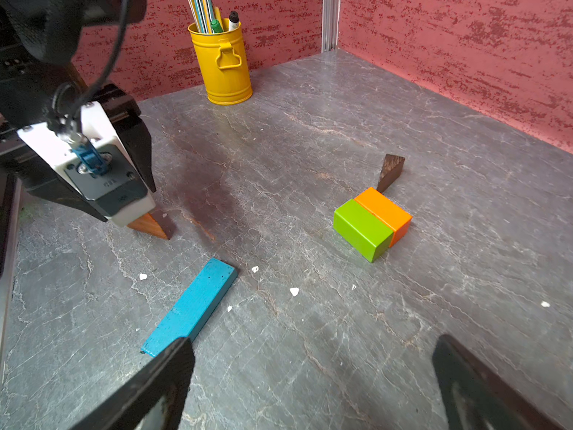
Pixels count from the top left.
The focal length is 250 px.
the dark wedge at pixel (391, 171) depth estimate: 31.1 centimetres.
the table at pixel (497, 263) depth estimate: 24.8 centimetres.
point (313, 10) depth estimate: 68.3 centimetres.
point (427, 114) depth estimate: 44.5 centimetres.
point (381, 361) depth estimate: 20.4 centimetres.
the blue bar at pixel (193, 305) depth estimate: 23.6 centimetres.
